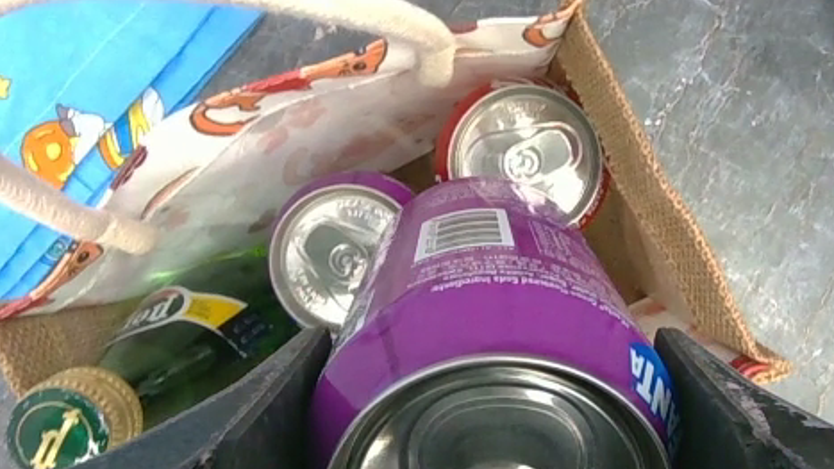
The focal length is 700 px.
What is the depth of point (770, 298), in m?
0.365
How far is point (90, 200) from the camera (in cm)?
34.0
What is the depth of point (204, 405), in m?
0.099
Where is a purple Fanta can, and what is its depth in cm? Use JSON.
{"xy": [493, 414], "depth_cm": 10.1}
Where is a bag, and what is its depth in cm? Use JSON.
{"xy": [208, 179], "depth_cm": 23.8}
